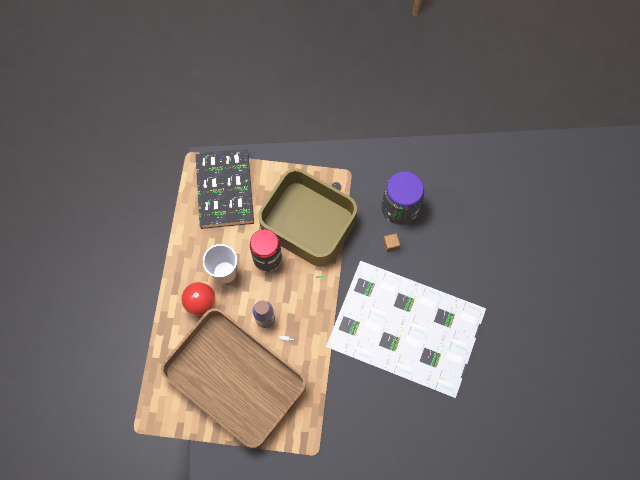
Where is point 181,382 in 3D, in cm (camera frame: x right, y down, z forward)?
(-29.6, 30.5, 166.8)

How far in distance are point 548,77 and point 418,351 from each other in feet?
4.642

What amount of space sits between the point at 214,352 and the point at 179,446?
0.751 metres

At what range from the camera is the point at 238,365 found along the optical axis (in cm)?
168.0

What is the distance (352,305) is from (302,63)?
1.257 metres

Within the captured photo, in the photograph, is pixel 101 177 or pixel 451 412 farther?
pixel 101 177

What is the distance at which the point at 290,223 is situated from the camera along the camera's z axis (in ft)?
5.843

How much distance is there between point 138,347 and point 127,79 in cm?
93.8

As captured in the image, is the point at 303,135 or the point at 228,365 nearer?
the point at 228,365

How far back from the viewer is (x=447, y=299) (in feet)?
5.674

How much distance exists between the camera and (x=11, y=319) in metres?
2.432

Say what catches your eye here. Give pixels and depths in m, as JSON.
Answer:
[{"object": "cup", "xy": [221, 263], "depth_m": 1.750}]

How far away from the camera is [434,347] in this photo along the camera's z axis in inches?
66.78

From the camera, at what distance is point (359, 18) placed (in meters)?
2.774

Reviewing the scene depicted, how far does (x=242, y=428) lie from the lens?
163.9 centimetres

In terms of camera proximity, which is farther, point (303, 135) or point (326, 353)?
point (303, 135)

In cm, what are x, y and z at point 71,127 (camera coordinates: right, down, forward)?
(-84.0, -38.0, 263.8)

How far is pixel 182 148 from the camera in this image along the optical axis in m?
2.615
